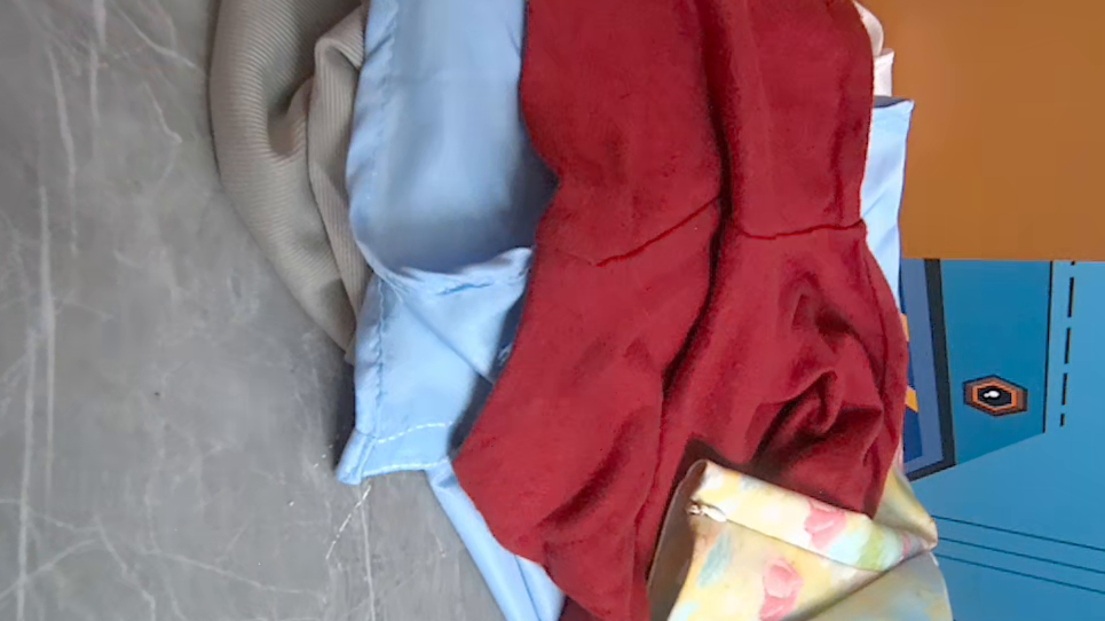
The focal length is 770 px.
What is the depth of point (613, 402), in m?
0.243
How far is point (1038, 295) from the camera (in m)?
0.510
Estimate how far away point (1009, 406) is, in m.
0.593
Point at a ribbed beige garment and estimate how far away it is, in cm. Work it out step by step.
Position in the image: (287, 93)
Endpoints: (210, 49), (361, 57)
Span in pixels = sqrt((361 - 210)^2 + (57 - 49)^2) = 151 px
Physical span: about 3.4 cm
Distance = focal length * physical span / span in pixels = 770 * 3.4 / 151 = 17.3 cm
